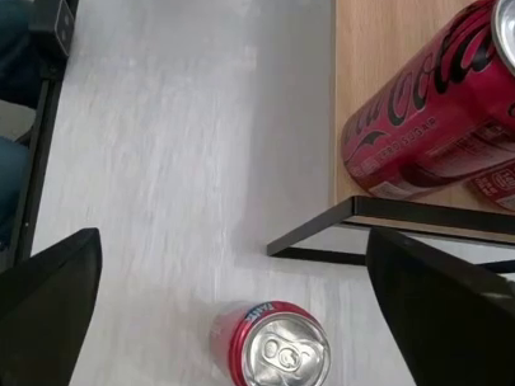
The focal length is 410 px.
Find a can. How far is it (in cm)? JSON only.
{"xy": [496, 94], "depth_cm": 14.8}
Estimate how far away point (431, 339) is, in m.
0.081
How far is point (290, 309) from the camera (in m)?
0.262
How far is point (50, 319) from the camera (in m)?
0.077
